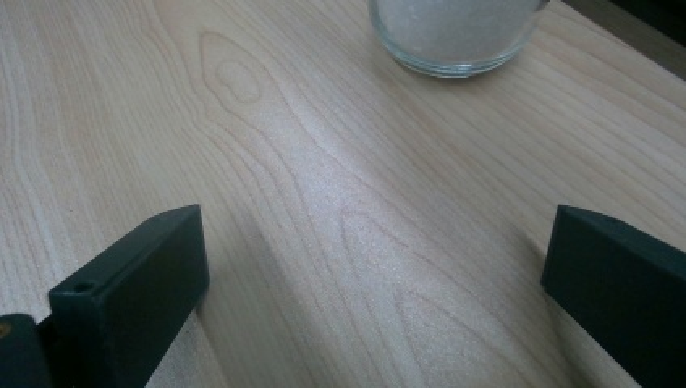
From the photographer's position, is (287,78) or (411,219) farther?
(287,78)

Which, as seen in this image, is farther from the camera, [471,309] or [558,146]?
[558,146]

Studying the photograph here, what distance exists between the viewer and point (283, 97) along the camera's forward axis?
16.5cm

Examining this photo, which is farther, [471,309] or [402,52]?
[402,52]

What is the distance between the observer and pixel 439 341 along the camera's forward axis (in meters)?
0.114

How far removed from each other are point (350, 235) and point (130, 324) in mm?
81

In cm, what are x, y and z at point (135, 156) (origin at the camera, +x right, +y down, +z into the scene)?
(-9.0, -1.7, 15.2)

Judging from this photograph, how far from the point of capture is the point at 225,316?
0.390 ft

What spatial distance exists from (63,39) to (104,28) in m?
0.021

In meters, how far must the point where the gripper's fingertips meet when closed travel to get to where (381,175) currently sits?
0.035

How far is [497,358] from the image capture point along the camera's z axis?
111 mm

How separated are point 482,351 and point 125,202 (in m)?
0.144

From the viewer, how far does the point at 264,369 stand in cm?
11.2

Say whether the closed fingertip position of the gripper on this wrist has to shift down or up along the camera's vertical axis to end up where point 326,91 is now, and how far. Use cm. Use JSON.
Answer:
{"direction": "up", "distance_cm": 5.5}

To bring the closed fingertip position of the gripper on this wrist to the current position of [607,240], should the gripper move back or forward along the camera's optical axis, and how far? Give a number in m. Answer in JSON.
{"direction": "back", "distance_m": 0.042}

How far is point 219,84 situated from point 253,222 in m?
0.077

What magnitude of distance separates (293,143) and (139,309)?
0.099 metres

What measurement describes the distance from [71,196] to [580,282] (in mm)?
177

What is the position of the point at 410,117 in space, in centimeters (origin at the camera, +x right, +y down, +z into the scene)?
(3.0, -3.5, 15.9)

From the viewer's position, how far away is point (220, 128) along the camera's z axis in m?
0.158

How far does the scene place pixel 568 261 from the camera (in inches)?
3.22

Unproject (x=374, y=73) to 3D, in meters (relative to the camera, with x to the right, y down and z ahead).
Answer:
(0.016, -0.059, 0.172)

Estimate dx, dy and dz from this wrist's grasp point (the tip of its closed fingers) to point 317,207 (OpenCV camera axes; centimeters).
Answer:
(-1.8, -0.1, 2.6)

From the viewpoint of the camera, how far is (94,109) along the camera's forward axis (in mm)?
164

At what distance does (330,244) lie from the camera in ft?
0.429
